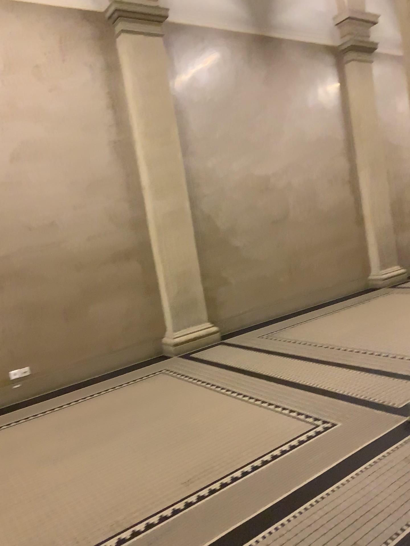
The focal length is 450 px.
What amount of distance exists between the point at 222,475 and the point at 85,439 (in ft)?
4.42

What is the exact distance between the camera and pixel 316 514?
7.17 ft

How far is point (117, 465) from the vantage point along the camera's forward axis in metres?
3.01

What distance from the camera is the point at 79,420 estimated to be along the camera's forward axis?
3.95 m

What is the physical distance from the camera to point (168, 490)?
101 inches

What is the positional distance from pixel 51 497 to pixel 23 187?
3276 millimetres

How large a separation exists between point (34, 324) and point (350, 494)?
3723 millimetres

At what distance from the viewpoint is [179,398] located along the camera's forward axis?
4090mm

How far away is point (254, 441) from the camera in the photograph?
9.95 ft

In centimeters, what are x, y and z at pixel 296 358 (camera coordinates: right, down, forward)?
(95, 93, 465)

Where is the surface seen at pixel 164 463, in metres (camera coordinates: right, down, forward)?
(-0.25, 1.26, 2.93)

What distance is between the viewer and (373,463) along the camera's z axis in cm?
251

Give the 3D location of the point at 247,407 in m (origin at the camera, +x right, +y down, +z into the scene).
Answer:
(0.35, 1.13, 3.66)

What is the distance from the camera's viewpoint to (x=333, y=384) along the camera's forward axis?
3834 millimetres

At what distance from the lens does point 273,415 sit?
3416mm
